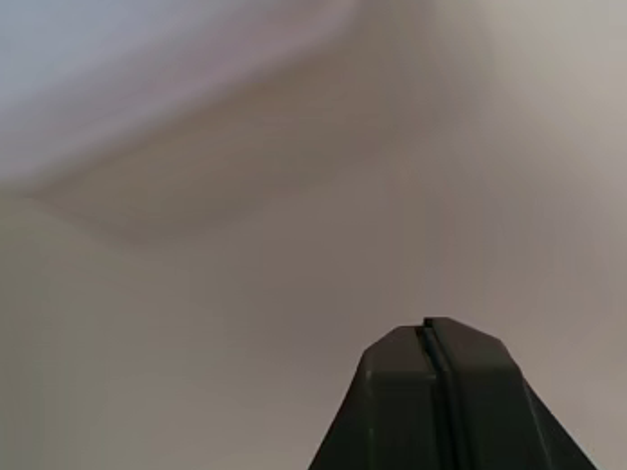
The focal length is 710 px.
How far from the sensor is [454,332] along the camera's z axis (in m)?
0.085

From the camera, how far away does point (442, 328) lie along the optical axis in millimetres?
88

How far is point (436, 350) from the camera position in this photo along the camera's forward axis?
79 millimetres

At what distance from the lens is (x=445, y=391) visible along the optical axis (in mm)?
69

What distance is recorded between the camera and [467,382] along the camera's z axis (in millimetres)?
69

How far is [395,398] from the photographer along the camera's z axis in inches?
2.72
